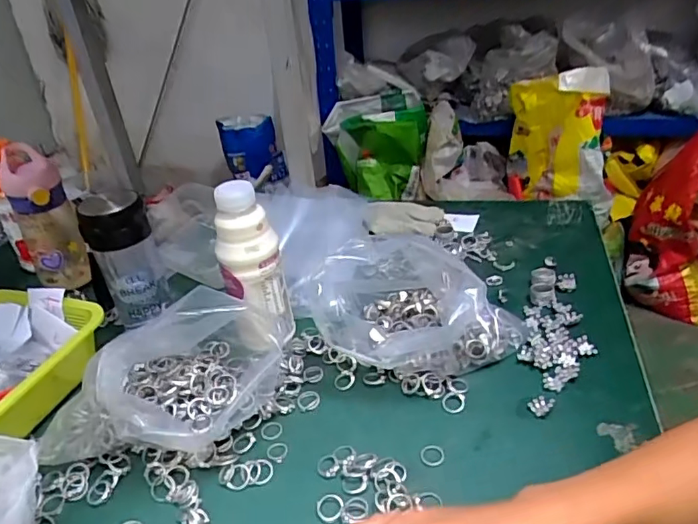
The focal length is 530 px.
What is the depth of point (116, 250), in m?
0.575
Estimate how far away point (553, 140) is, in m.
1.495
